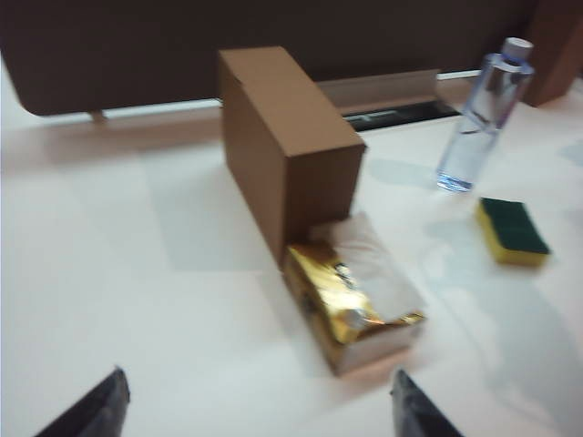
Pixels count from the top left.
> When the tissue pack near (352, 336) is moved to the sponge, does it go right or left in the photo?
right
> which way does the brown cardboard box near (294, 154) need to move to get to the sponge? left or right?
right
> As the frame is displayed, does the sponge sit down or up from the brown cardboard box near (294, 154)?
down
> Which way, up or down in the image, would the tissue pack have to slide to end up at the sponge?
up
